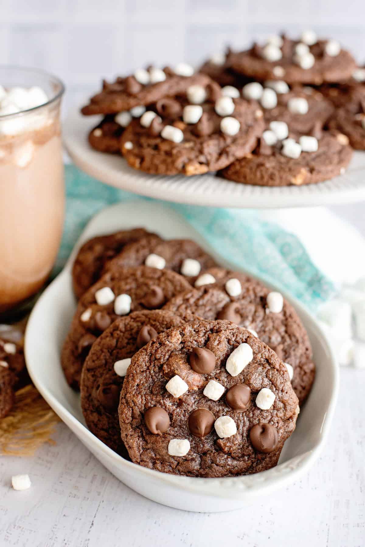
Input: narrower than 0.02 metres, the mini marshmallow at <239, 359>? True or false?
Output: True.
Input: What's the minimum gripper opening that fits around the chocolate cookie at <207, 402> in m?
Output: Around 0.076 metres.
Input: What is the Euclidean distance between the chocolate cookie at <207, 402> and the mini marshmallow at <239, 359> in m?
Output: Around 0.023 metres.
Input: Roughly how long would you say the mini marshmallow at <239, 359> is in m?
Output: Around 0.015 metres.
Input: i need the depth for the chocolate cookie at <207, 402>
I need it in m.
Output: Around 0.371 metres.
